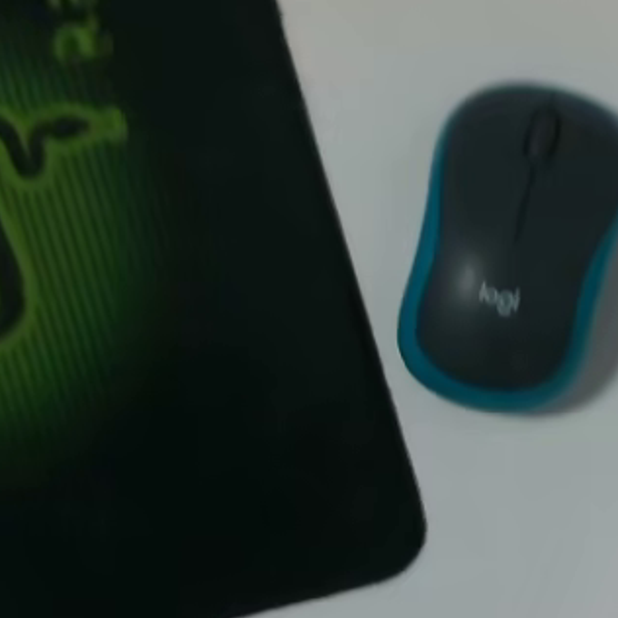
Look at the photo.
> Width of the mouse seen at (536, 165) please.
roughly 2.0 inches
